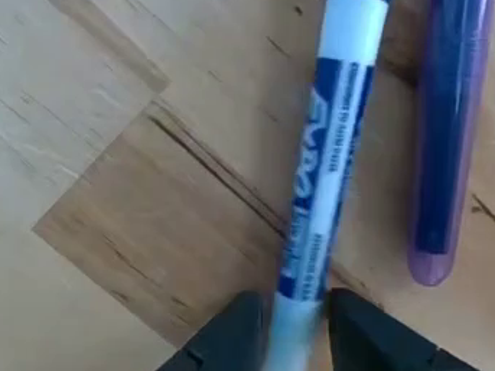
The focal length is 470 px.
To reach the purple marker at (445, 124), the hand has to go right.
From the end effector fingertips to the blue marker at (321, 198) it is 1.2 inches.
